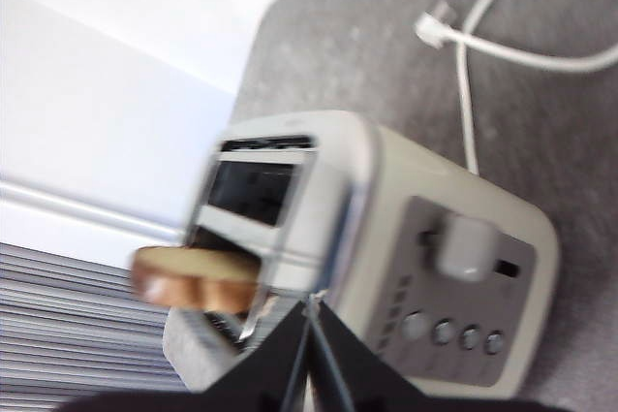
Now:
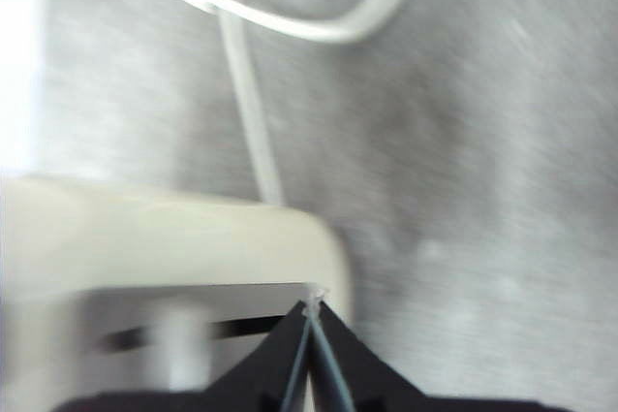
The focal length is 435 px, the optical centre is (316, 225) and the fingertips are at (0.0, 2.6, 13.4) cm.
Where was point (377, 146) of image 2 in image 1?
[603, 156]
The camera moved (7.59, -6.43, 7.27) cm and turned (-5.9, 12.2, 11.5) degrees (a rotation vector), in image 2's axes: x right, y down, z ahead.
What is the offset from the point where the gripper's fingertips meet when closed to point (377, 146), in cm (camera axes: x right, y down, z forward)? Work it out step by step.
Match in image 1: (603, 156)
Lens distortion: small
Corrected for the turn = (603, 156) rotated by (5.9, -12.2, -11.5) degrees = (469, 76)
Disparity in x = 469 - 377 = 92 px
Pixels from centre = 469 - 316 = 153 px
Depth = (focal length * move right - pixels from centre * move ahead) / disparity = (435 * 7.59 - 153 * 7.27) / 92 = (3301.65 - 1112.31) / 92 = 2189.34 / 92 = 23.8 cm
Right of the camera = (x - centre x) * depth / focal length = (377 - 316) * 23.8 / 435 = 3.3 cm
Down from the camera = (y - centre y) * depth / focal length = (146 - 225) * 23.8 / 435 = -4.3 cm
From the fingertips = (right, down, depth) - fingertips = (3.3, -4.3, 23.8) - (0.0, 2.6, 13.4) = (3.3, -6.9, 10.4) cm
Between the fingers? no
